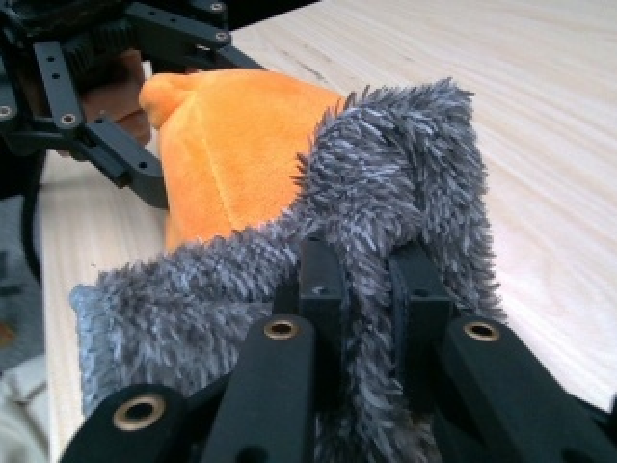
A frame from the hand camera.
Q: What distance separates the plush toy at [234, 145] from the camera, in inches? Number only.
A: 4.9
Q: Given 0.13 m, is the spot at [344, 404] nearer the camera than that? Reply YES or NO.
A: YES.
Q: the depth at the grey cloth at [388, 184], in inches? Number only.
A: 3.5
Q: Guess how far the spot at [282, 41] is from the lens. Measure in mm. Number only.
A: 478
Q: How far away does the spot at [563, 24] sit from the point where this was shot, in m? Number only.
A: 0.397
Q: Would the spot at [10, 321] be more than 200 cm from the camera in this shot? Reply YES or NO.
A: NO.
